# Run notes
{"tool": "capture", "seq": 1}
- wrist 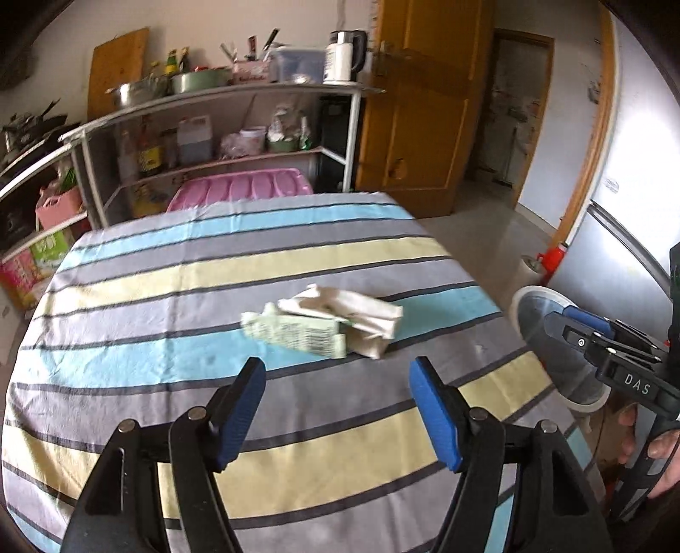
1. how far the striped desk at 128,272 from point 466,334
14.9 inches.
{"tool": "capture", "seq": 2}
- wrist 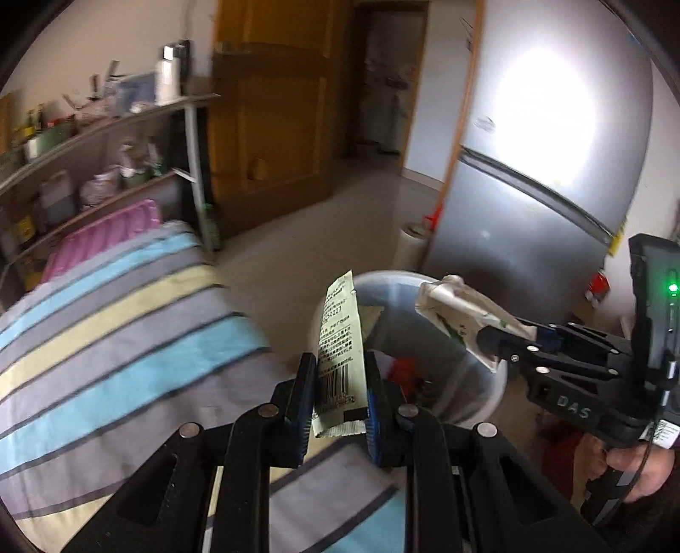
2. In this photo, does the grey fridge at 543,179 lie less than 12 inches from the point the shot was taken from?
No.
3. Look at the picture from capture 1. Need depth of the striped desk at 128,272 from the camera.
9.5 inches.
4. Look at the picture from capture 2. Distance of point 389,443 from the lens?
2.7 inches.
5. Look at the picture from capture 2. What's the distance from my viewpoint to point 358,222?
58.8 inches.
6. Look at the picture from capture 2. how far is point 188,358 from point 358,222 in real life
55.2 inches.
